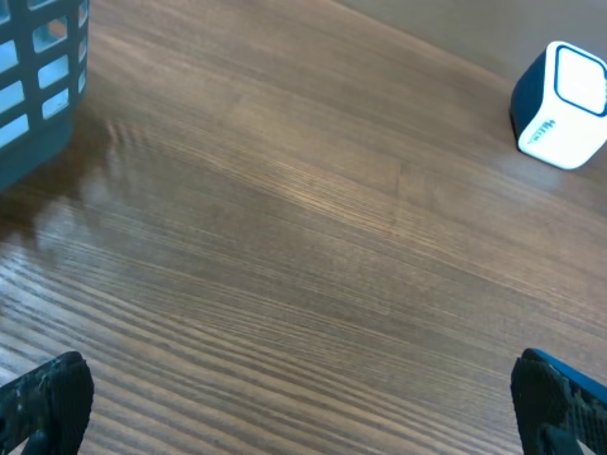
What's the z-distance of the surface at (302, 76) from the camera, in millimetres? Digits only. 425
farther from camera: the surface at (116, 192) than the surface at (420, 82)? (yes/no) No.
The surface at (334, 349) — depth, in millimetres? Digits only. 259
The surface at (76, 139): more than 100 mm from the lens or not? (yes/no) Yes.
